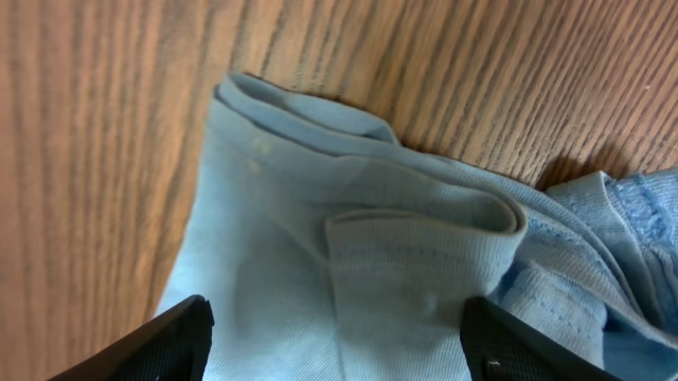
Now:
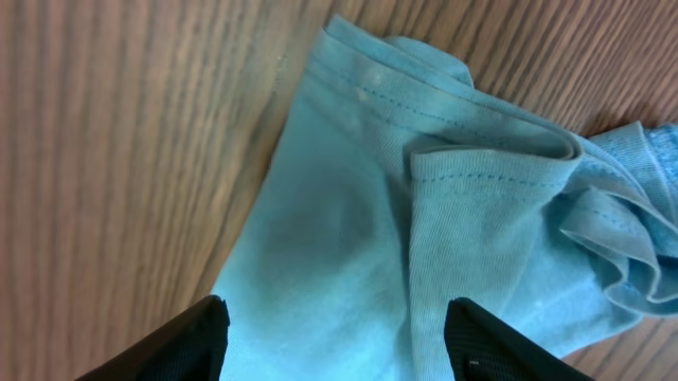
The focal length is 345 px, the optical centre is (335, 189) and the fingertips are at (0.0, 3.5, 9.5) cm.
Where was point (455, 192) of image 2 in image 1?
[382, 268]
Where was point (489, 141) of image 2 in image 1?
[415, 208]
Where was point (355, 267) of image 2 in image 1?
[286, 345]
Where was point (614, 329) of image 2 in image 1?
out of view
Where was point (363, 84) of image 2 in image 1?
[252, 154]
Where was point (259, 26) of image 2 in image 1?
[157, 86]
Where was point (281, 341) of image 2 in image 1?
out of view
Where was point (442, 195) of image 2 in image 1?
[367, 271]
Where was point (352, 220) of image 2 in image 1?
[274, 296]
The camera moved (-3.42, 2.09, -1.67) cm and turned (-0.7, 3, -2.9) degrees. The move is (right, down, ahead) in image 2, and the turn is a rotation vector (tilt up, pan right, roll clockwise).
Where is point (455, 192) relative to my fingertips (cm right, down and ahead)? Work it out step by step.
Same point in image 1: (382, 268)
Lens distortion: small
Corrected for the turn = (382, 268) rotated by (0.7, -3, 2.9) degrees = (360, 265)
Disparity in x = 360 - 455 = -95 px
Pixels from centre = 360 - 335 = 25 px
Depth = (focal length × move right - pixels from centre × move ahead) / disparity = (345 × (-3.42) - 25 × (-1.67)) / (-95) = (-1179.9 - (-41.75)) / (-95) = -1138.15 / (-95) = 12.0 cm
Right of the camera = (x - centre x) × depth / focal length = (455 - 335) × 12.0 / 345 = 4.2 cm
Down from the camera = (y - centre y) × depth / focal length = (192 - 189) × 12.0 / 345 = 0.1 cm
From the fingertips = (right, down, depth) - fingertips = (4.2, 0.1, 12.0) - (0.0, 3.5, 9.5) = (4.2, -3.4, 2.5) cm
Between the fingers? no
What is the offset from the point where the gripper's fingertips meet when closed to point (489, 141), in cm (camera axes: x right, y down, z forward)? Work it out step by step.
Same point in image 1: (415, 208)
Lens distortion: small
Corrected for the turn = (415, 208) rotated by (0.7, -3, 2.9) degrees = (395, 207)
Disparity in x = 395 - 489 = -94 px
Pixels from centre = 395 - 335 = 60 px
Depth = (focal length × move right - pixels from centre × move ahead) / disparity = (345 × (-3.42) - 60 × (-1.67)) / (-94) = (-1179.9 - (-100.2)) / (-94) = -1079.7 / (-94) = 11.5 cm
Right of the camera = (x - centre x) × depth / focal length = (489 - 335) × 11.5 / 345 = 5.1 cm
Down from the camera = (y - centre y) × depth / focal length = (141 - 189) × 11.5 / 345 = -1.6 cm
From the fingertips = (right, down, depth) - fingertips = (5.1, -1.6, 11.5) - (0.0, 3.5, 9.5) = (5.1, -5.1, 2.0) cm
Between the fingers? no
